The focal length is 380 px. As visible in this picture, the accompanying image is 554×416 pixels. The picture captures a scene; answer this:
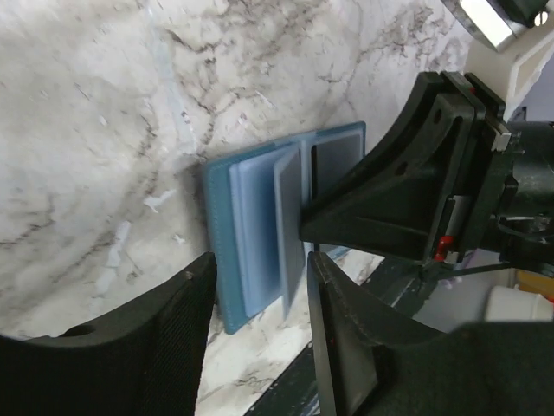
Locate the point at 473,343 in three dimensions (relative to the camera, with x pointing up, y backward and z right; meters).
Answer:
(-0.012, -0.033, 0.018)

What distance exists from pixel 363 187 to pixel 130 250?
13.3 centimetres

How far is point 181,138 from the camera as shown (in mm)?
188

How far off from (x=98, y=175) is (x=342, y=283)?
11.7 cm

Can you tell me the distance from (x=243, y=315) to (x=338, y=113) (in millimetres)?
158

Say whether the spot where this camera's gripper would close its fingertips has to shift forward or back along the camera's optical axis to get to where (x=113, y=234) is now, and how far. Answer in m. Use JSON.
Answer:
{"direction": "forward", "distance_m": 0.023}

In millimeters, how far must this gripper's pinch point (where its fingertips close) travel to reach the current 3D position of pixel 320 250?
132

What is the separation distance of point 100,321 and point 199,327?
1.47 inches

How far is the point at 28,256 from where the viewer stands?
0.148 meters

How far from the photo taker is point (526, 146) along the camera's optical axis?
0.195 m

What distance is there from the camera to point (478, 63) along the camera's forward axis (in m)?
0.204

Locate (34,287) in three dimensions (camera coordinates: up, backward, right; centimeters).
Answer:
(-3.2, -15.2, -9.9)

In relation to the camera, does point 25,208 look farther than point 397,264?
No

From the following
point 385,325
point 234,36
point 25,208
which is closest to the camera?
point 385,325

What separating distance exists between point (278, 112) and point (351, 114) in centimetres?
8.3

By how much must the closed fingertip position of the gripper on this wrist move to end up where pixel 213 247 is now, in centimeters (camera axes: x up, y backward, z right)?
(-0.1, -5.6, -2.8)

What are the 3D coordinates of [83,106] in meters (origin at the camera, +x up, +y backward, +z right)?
(0.041, -0.153, -0.079)

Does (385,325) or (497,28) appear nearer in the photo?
(385,325)

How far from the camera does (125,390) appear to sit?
0.061 metres

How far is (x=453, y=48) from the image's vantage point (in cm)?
40.2

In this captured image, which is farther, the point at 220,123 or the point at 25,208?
the point at 220,123

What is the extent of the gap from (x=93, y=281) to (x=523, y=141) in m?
0.226

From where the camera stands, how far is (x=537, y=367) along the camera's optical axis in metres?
0.031

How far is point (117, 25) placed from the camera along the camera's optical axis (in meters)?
0.156

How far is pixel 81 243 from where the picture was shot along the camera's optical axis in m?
0.162

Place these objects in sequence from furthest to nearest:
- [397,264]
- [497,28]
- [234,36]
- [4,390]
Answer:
[397,264]
[234,36]
[497,28]
[4,390]

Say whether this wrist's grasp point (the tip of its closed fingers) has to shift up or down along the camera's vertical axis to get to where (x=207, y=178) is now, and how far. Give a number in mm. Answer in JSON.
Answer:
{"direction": "up", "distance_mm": 35}
